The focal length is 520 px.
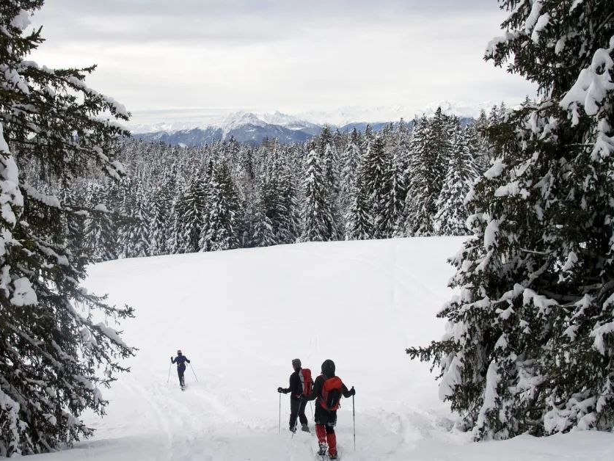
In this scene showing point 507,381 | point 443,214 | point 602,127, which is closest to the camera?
point 602,127

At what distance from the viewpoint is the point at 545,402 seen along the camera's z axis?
24.3ft

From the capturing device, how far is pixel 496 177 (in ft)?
26.3

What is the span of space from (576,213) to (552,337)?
172cm

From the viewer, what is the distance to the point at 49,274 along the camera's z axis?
645 cm

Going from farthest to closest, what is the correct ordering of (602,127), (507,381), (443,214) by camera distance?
(443,214) > (507,381) > (602,127)

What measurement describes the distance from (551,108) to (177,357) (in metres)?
14.3

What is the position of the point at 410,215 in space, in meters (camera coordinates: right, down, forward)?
(9.00, -1.33, 46.66)

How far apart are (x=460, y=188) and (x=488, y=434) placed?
33.8m

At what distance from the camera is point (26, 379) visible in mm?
6948

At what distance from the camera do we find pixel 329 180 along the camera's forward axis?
60481mm

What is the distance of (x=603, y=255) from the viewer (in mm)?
7358

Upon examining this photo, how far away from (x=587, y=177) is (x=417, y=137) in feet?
138

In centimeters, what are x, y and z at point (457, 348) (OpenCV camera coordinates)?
(233, 184, 835)

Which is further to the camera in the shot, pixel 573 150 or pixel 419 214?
pixel 419 214

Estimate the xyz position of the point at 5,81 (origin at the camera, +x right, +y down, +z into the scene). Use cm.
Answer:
(-388, -191, 637)

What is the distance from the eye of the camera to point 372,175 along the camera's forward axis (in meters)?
49.6

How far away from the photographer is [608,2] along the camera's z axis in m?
6.85

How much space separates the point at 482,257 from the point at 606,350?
2259mm

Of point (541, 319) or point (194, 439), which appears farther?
point (194, 439)

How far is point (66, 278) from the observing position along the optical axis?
8.73 metres

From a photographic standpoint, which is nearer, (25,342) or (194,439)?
(25,342)

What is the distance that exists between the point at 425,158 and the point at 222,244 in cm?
2185
